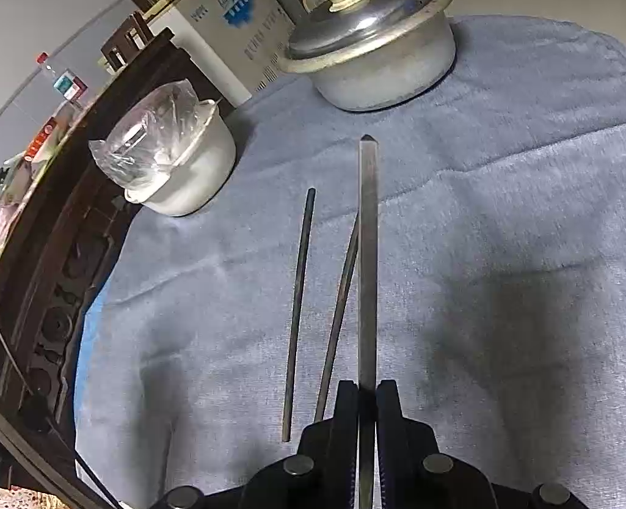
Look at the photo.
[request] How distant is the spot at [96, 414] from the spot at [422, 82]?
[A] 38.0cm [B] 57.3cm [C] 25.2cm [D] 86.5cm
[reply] [B]
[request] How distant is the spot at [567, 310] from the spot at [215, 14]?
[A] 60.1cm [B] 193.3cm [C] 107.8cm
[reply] [B]
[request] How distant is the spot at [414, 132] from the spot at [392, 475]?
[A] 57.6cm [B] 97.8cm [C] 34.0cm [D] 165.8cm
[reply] [C]
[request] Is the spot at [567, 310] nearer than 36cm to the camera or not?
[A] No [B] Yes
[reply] [B]
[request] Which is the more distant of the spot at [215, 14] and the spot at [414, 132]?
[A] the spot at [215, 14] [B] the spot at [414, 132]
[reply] [A]
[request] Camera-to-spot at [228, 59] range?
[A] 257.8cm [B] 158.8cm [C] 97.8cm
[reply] [B]
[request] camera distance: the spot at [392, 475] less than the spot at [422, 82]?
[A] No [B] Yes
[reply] [B]
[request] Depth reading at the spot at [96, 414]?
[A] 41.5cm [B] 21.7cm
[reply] [A]
